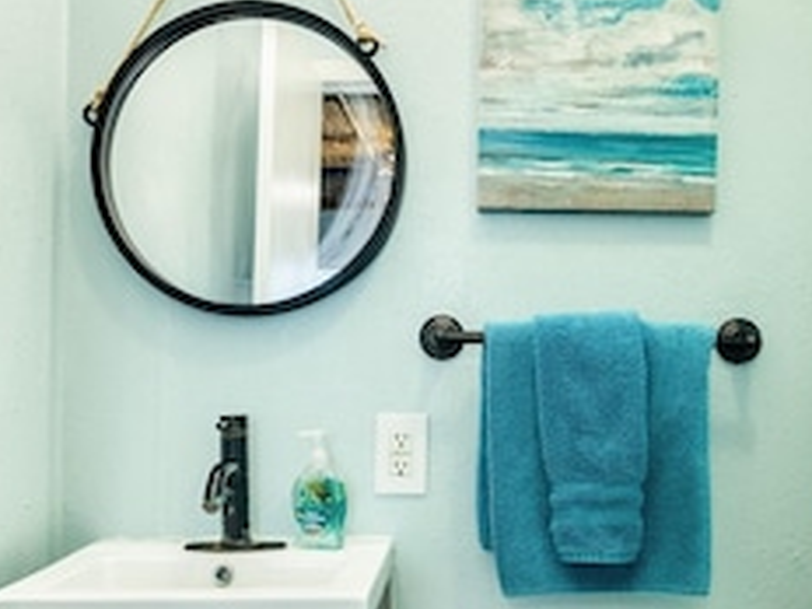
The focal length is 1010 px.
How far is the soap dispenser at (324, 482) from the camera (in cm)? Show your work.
Edge pixels: (320, 431), (320, 549)
Actual span ≈ 18.1 cm
Span in pixels = 549 - 431 = 118 px
Distance = focal length × actual span / span in pixels = 1010 × 18.1 / 118 = 154.9 cm
